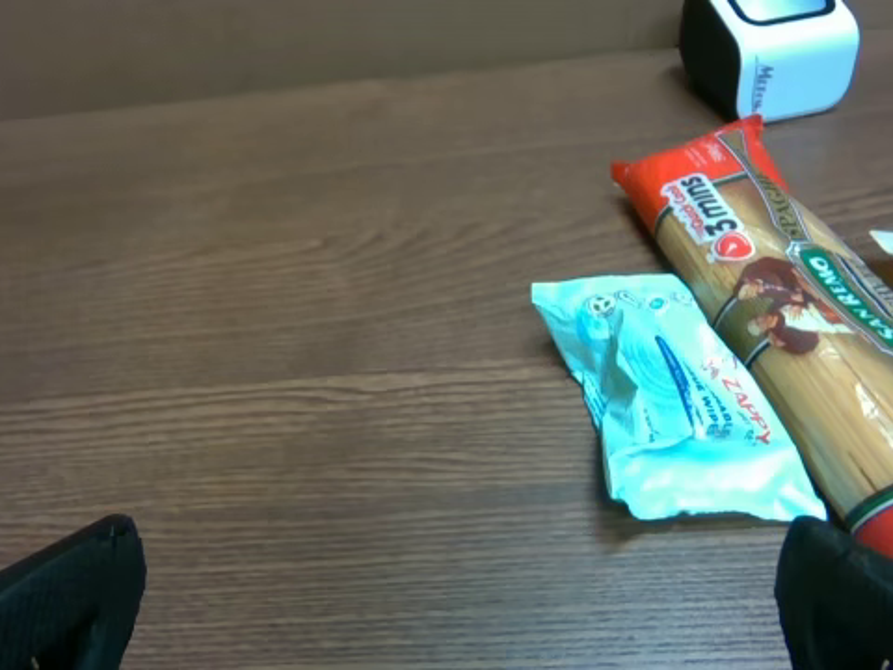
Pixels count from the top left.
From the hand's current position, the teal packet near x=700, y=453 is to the right.
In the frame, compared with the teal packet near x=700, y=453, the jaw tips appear lower.
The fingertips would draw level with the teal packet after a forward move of 0.120 meters.
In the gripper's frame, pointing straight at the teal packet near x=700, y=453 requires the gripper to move down.
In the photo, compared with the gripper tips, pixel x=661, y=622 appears lower.
